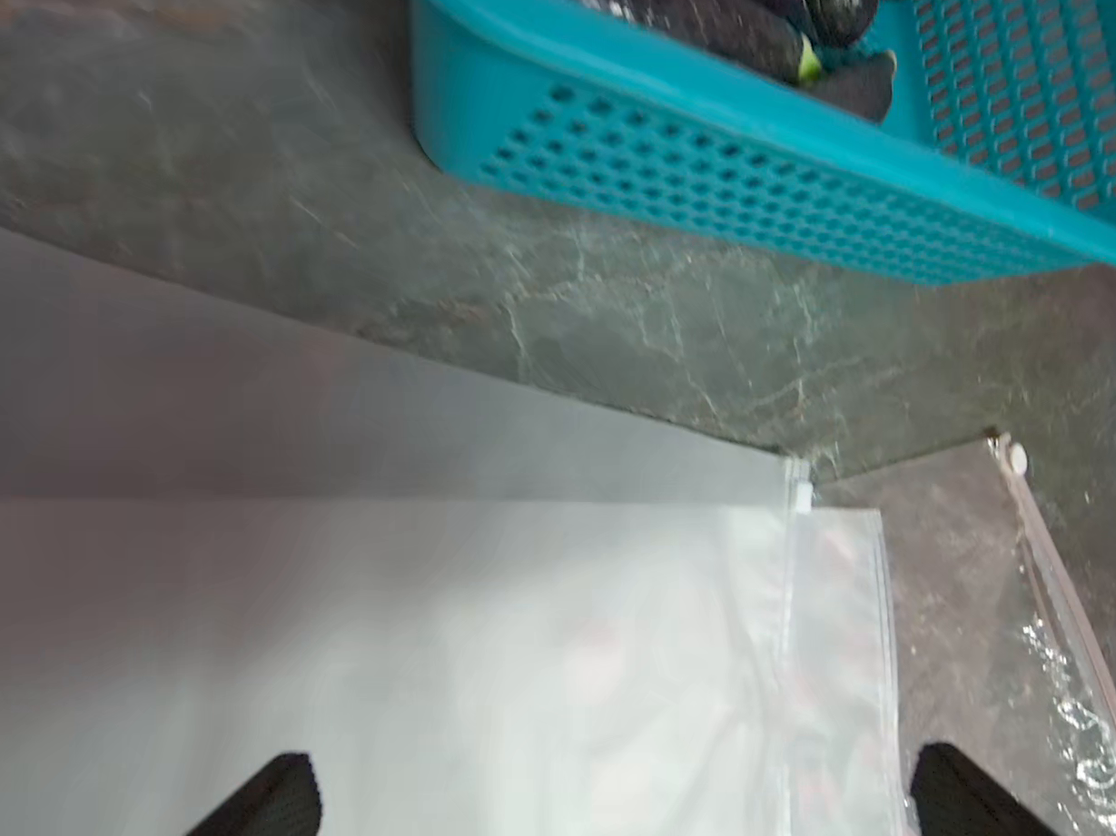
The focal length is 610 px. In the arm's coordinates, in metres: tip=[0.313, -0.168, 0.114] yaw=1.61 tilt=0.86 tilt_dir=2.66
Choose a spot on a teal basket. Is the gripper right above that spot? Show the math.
Teal basket: pixel (890, 184)
Going straight down, the gripper lands at: (444, 696)
Gap right in the picture ≈ 0.081 m
Gap up in the picture ≈ 0.124 m
Picture right, in the arm's axes = (cos(yaw), sin(yaw)) = (cos(1.61), sin(1.61)) = (-0.039, 0.999)
Picture up, in the arm's axes = (-sin(yaw), cos(yaw)) = (-0.999, -0.039)
Move = gap right * picture right + gap up * picture up = 0.081 * (-0.039, 0.999) + 0.124 * (-0.999, -0.039) = (-0.127, 0.076) m
New position = tip + move = (0.313, -0.168) + (-0.127, 0.076) = (0.186, -0.092) m
Length of the move = sqrt((-0.127)^2 + 0.076^2) = 0.148 m
Lined up (within 0.02 m)? 0.148 >= 0.02, so no
